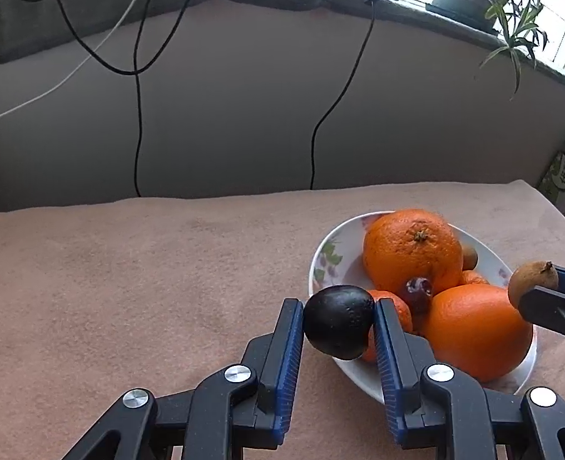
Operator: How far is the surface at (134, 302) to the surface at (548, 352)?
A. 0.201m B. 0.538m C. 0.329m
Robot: C
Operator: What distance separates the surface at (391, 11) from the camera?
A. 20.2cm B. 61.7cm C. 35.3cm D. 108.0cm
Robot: C
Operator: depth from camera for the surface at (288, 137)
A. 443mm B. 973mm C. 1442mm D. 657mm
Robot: A
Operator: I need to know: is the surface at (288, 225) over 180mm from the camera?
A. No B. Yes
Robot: B
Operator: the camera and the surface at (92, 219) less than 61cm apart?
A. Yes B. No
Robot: A
